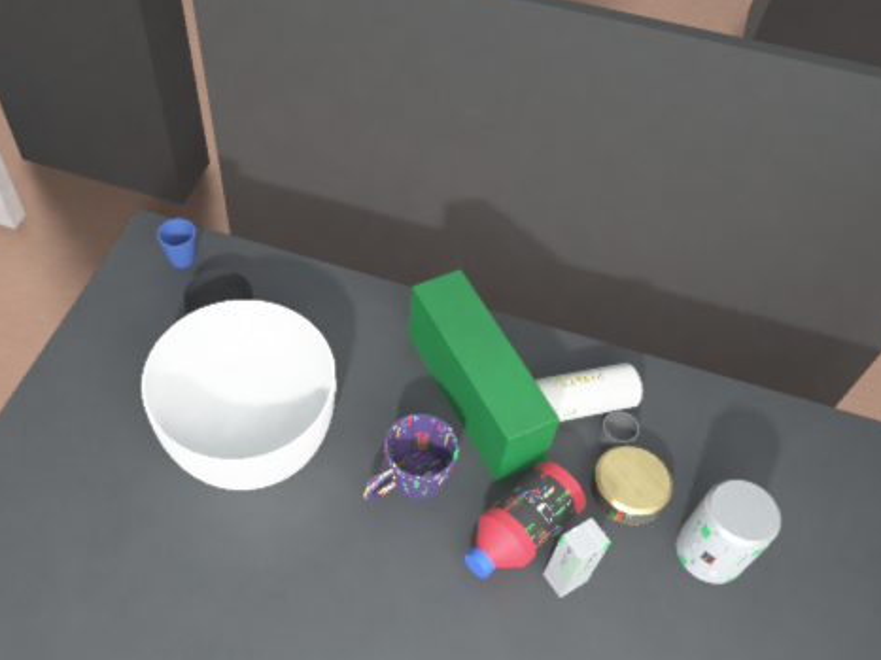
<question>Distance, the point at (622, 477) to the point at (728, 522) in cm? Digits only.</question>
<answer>13.6</answer>
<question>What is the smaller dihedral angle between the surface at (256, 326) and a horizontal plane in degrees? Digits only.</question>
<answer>84</answer>
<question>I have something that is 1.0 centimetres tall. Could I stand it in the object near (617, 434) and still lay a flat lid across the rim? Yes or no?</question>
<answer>yes</answer>
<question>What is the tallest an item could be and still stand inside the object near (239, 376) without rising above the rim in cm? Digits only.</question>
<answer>8.6</answer>
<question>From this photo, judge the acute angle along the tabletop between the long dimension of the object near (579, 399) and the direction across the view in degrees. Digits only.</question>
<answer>15</answer>
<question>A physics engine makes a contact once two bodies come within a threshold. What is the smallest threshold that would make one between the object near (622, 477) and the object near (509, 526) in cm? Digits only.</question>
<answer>2.7</answer>
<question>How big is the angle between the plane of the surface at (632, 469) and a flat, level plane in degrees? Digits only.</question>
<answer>0</answer>
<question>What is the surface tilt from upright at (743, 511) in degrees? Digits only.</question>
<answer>90</answer>
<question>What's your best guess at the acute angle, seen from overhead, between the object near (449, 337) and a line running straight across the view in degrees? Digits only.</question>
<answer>62</answer>
